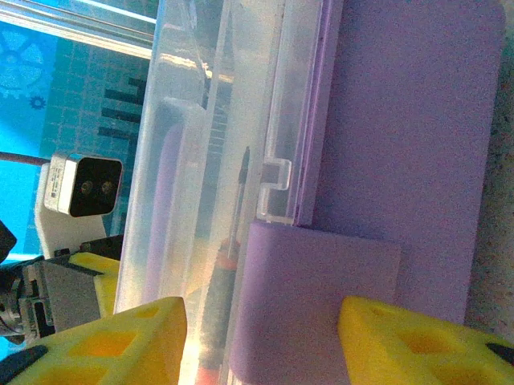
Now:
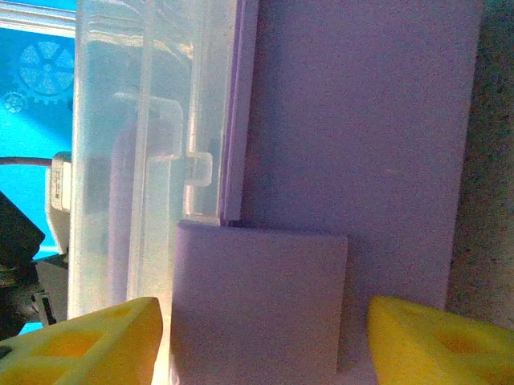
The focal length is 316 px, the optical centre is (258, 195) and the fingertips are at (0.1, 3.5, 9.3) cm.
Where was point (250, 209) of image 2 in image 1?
[317, 214]
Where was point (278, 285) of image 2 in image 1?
[338, 285]
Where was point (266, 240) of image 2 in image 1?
[333, 244]
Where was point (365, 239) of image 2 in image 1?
[411, 247]
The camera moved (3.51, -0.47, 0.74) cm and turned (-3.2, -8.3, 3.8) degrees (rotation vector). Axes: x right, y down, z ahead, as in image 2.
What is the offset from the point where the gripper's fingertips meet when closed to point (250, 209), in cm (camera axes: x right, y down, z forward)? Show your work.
Same point in image 1: (317, 214)
Lens distortion: small
Without the rotation = (317, 214) rotated by (3.2, 8.3, -3.8) degrees = (366, 191)
Shift in x = 366 − 250 = 116 px
Pixels from centre = 366 − 258 = 108 px
Depth = (focal length × move right − pixels from centre × move ahead) ÷ shift = (316 × 3.51 − 108 × 0.74) ÷ 116 = (1109.16 − 79.92) ÷ 116 = 1029.24 ÷ 116 = 8.9 cm
Right of the camera = (x − centre x) × depth ÷ focal length = (250 − 258) × 8.9 ÷ 316 = -0.2 cm
Down from the camera = (y − centre y) × depth ÷ focal length = (209 − 195) × 8.9 ÷ 316 = 0.4 cm
Offset = (right, down, depth) − fingertips = (-0.2, 0.4, 8.9) − (0.1, 3.5, 9.3) = (-0.3, -3.1, -0.4) cm
Between the fingers? no
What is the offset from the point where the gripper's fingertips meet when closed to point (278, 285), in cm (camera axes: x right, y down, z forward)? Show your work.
Same point in image 1: (338, 285)
Lens distortion: small
Without the rotation = (338, 285) rotated by (3.2, 8.3, -3.8) degrees = (393, 263)
Shift in x = 393 − 278 = 115 px
Pixels from centre = 393 − 258 = 135 px
Depth = (focal length × move right − pixels from centre × move ahead) ÷ shift = (316 × 3.51 − 135 × 0.74) ÷ 115 = (1109.16 − 99.9) ÷ 115 = 1009.26 ÷ 115 = 8.8 cm
Right of the camera = (x − centre x) × depth ÷ focal length = (278 − 258) × 8.8 ÷ 316 = 0.6 cm
Down from the camera = (y − centre y) × depth ÷ focal length = (285 − 195) × 8.8 ÷ 316 = 2.5 cm
Offset = (right, down, depth) − fingertips = (0.6, 2.5, 8.8) − (0.1, 3.5, 9.3) = (0.5, -1.0, -0.5) cm
Between the fingers? maybe
